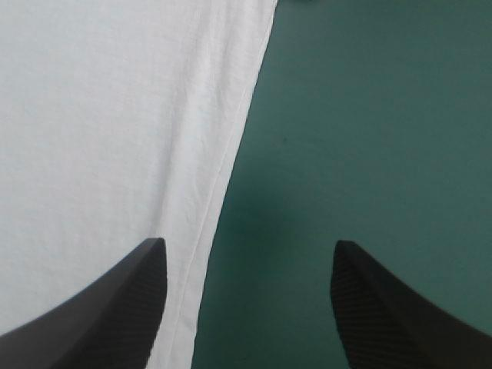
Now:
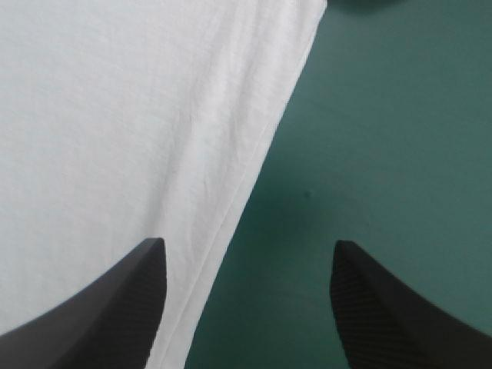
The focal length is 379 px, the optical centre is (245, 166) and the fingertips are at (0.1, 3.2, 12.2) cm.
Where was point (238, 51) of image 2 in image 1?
[216, 35]
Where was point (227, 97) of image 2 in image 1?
[212, 72]
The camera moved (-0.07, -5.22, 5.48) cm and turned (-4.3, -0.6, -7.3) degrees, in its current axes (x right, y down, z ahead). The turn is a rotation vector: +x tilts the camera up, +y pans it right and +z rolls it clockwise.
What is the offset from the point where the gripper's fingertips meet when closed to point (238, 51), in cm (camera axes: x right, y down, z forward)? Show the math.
Match in image 1: (216, 35)
Lens distortion: small
Corrected for the turn = (216, 35) rotated by (4.3, 0.6, 7.3) degrees = (238, 0)
Shift in y = 0 - 51 = -51 px
Pixels from centre = 0 - 166 = -166 px
Depth = (focal length · move down - pixels from centre · move ahead) / shift = (379 · (-5.22) - (-166) · 5.48) / (-51) = (-1978.38 - (-909.68)) / (-51) = -1068.7 / (-51) = 21.0 cm
Right of the camera = (x - centre x) · depth / focal length = (238 - 245) · 21.0 / 379 = -0.4 cm
Down from the camera = (y - centre y) · depth / focal length = (51 - 166) · 21.0 / 379 = -6.4 cm
Offset = (right, down, depth) - fingertips = (-0.4, -6.4, 21.0) - (0.1, 3.2, 12.2) = (-0.5, -9.6, 8.8) cm
Would closing now pinch that exact spot? no
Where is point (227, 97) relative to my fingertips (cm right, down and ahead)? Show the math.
Match in image 1: (212, 72)
Lens distortion: small
Corrected for the turn = (212, 72) rotated by (4.3, 0.6, 7.3) degrees = (230, 38)
Shift in y = 38 - 97 = -59 px
Pixels from centre = 38 - 166 = -128 px
Depth = (focal length · move down - pixels from centre · move ahead) / shift = (379 · (-5.22) - (-128) · 5.48) / (-59) = (-1978.38 - (-701.44)) / (-59) = -1276.94 / (-59) = 21.6 cm
Right of the camera = (x - centre x) · depth / focal length = (227 - 245) · 21.6 / 379 = -1.0 cm
Down from the camera = (y - centre y) · depth / focal length = (97 - 166) · 21.6 / 379 = -3.9 cm
Offset = (right, down, depth) - fingertips = (-1.0, -3.9, 21.6) - (0.1, 3.2, 12.2) = (-1.1, -7.1, 9.4) cm
Would closing now pinch that exact spot? no
